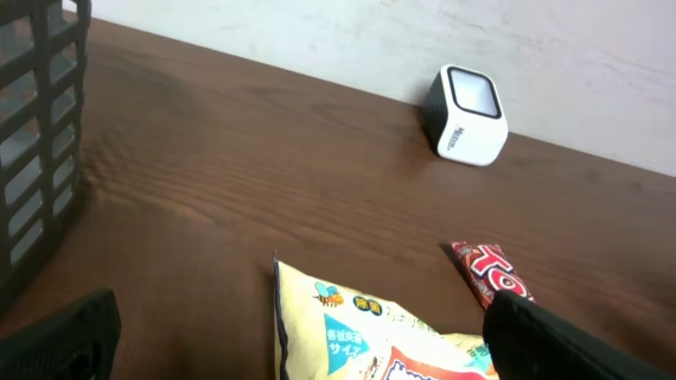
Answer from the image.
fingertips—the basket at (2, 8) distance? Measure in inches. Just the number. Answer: 5.3
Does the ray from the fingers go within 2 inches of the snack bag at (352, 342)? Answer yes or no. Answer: No.
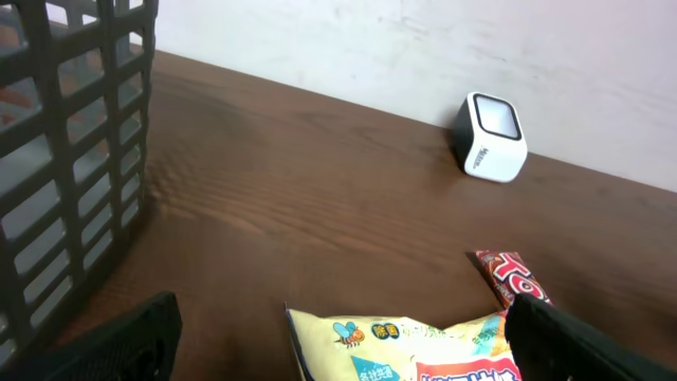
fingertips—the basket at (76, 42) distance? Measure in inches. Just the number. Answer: 5.3
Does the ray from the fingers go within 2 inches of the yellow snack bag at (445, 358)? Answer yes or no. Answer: No.
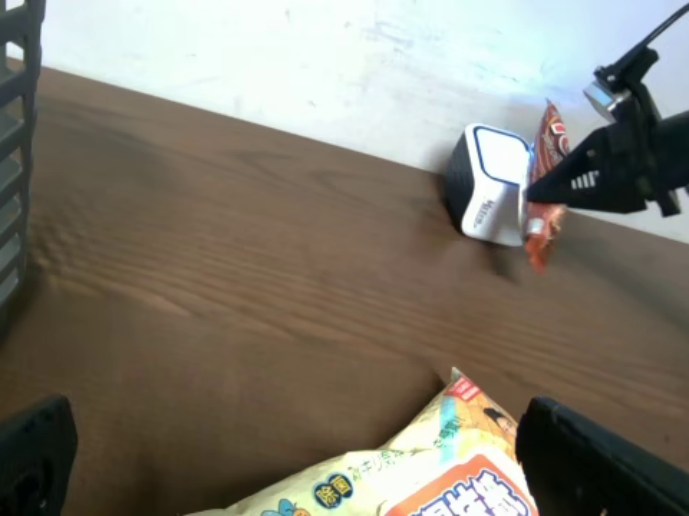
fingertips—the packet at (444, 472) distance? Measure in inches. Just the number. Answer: 6.4
